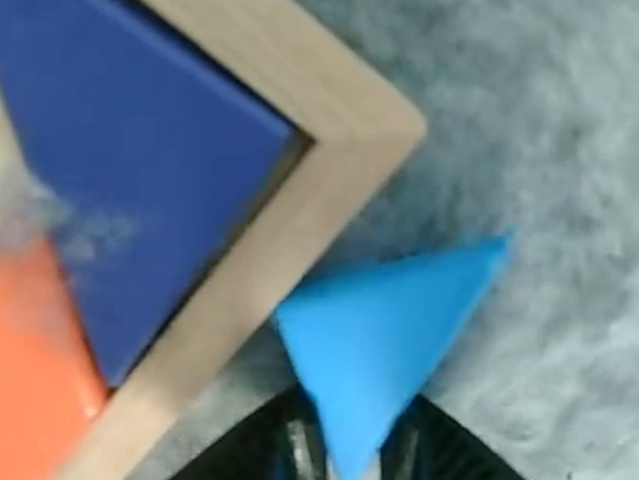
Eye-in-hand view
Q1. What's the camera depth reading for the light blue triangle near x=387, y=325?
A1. 100 millimetres.

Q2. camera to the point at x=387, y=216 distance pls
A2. 104 millimetres.

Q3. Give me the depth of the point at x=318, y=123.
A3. 92 millimetres.

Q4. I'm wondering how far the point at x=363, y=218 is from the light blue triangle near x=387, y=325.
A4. 16 millimetres.

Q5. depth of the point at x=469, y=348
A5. 110 millimetres.

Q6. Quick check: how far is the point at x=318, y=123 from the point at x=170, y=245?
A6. 27 millimetres.

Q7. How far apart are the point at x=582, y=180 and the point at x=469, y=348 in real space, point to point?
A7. 31 millimetres.

